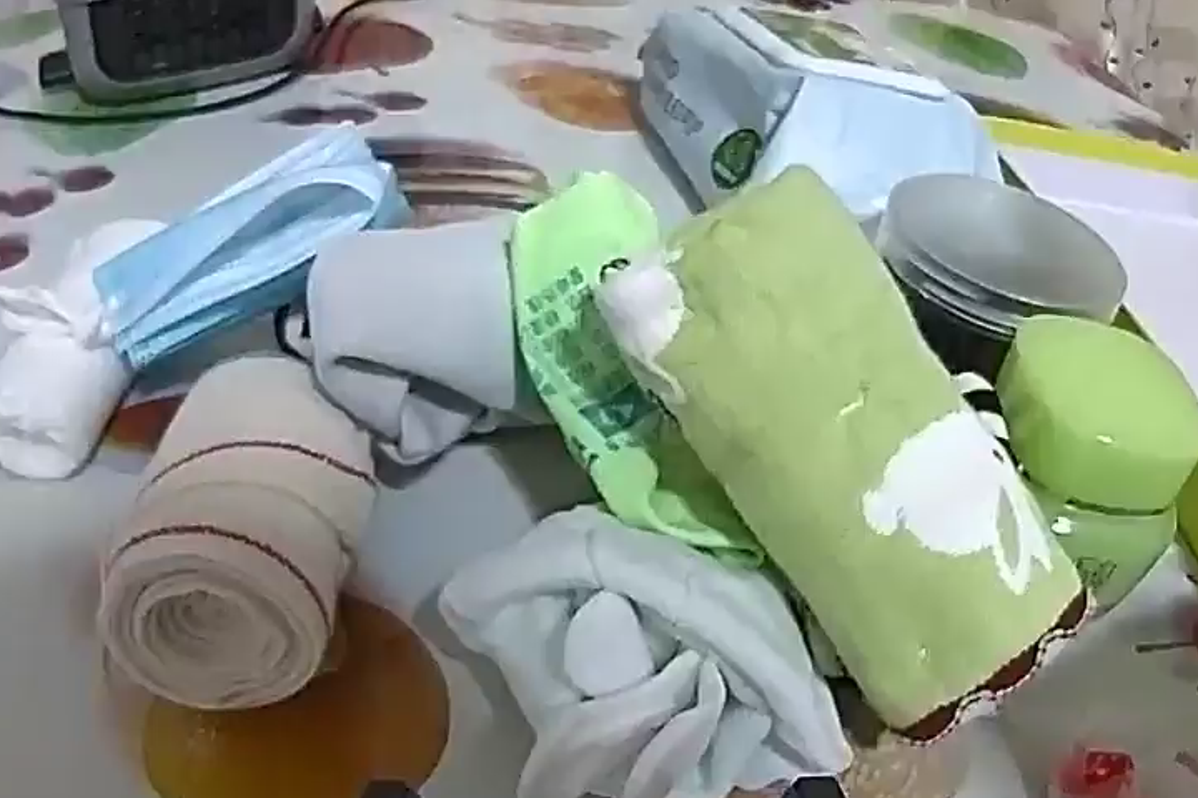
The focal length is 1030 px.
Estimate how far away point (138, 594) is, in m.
0.172
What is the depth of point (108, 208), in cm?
33.9
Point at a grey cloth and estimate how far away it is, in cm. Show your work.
Location: (408, 315)
Edge pixels: (392, 229), (426, 459)
Span in the image = sqrt((426 - 392)**2 + (459 - 229)**2) = 232 px
True span ~ 5.1 cm
Distance from the camera = focal length * true span / span in the image = 1030 * 5.1 / 232 = 22.6 cm
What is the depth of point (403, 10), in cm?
50.9
